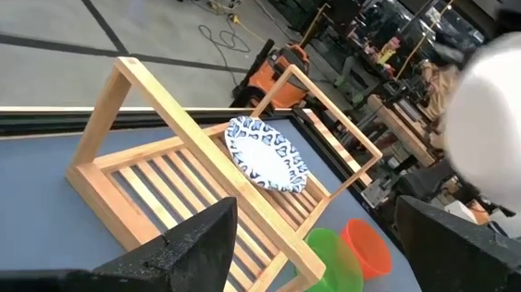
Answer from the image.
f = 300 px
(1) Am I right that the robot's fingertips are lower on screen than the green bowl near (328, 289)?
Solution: No.
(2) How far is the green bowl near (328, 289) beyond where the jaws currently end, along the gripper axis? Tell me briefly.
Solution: Looks like 10.1 in.
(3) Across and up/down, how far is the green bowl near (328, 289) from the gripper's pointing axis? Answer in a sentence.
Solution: Shift 1.9 in right and 11.1 in down.
